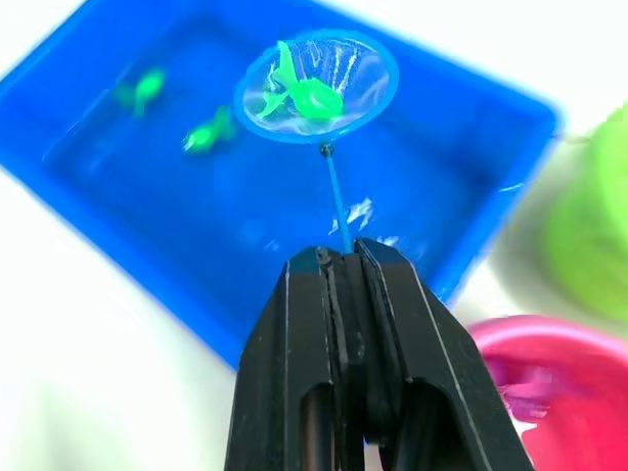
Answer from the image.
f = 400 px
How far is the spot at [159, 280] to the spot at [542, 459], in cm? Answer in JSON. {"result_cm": 21.5}
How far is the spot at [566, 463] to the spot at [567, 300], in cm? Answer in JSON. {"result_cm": 8.6}
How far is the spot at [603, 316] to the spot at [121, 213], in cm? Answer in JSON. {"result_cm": 32.1}
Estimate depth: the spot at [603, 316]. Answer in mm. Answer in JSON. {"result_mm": 226}
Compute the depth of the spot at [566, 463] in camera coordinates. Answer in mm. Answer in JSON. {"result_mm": 197}
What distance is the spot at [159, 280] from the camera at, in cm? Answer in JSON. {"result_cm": 20.4}
